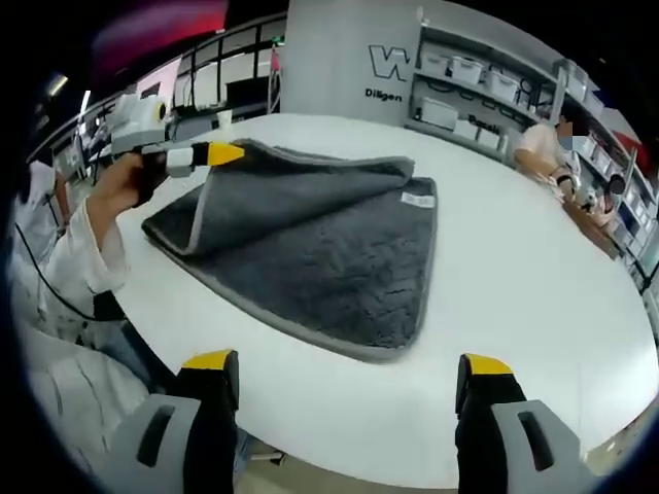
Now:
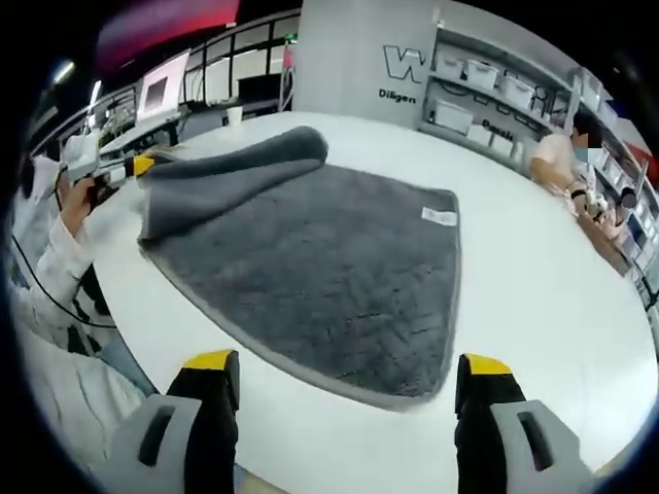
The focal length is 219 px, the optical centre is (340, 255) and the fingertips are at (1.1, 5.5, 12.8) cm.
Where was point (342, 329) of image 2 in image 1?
[322, 290]
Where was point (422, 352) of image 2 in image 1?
[397, 310]
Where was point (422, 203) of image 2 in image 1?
[402, 188]
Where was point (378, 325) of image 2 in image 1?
[355, 286]
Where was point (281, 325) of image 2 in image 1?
[269, 288]
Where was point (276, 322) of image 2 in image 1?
[265, 286]
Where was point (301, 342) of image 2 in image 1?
[286, 300]
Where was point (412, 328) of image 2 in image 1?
[387, 289]
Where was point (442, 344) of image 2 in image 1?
[416, 304]
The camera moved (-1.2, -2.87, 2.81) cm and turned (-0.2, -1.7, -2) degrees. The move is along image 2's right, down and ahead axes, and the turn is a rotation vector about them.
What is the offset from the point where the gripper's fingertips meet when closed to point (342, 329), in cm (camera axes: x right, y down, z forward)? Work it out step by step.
Match in image 1: (322, 290)
Lens distortion: too large to triangulate
Depth by eye ≈ 16.2 cm
Right of the camera ≈ 0.2 cm
Down from the camera ≈ 5.7 cm
From the fingertips = (right, down, depth) − fingertips = (0.2, 5.7, 16.2) − (1.1, 5.5, 12.8) = (-0.9, 0.2, 3.4) cm
Between the fingers? no
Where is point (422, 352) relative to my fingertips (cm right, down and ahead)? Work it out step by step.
Match in image 1: (397, 310)
Lens distortion: too large to triangulate
Depth by eye ≈ 15.4 cm
Right of the camera ≈ 6.6 cm
Down from the camera ≈ 7.7 cm
From the fingertips = (right, down, depth) − fingertips = (6.6, 7.7, 15.4) − (1.1, 5.5, 12.8) = (5.5, 2.2, 2.6) cm
Between the fingers? no
